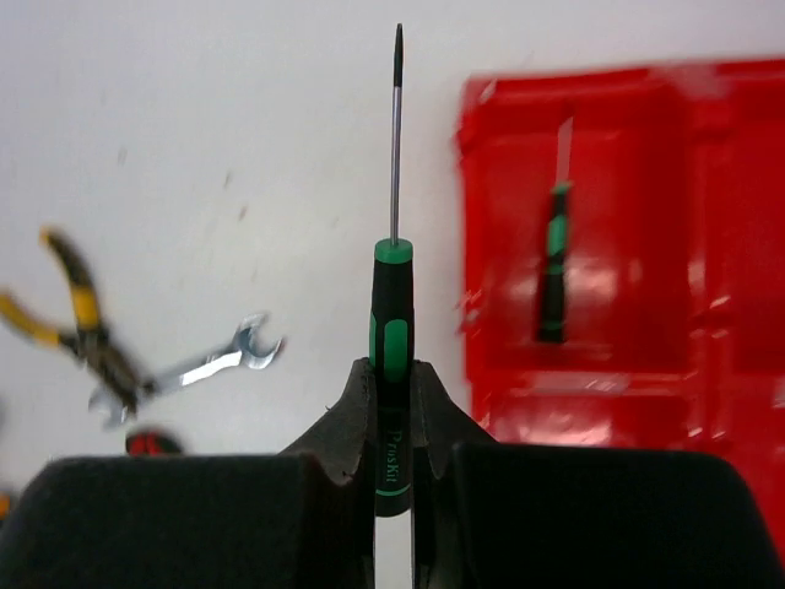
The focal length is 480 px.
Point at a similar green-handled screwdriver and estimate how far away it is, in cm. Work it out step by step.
Position in the image: (555, 269)
Opposite edges: (549, 343), (563, 125)
Size in pixels = √((563 - 549)² + (343 - 125)²) = 218 px
Physical size ≈ 13.7 cm
Depth = focal length × physical size / size in pixels = 480 × 13.7 / 218 = 30.2 cm
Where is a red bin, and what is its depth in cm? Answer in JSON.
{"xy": [638, 123], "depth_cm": 28.9}
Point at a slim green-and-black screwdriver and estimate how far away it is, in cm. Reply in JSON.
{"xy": [393, 313], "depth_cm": 13.3}
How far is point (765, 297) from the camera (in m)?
0.292
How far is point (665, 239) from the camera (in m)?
0.264
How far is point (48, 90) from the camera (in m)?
0.367
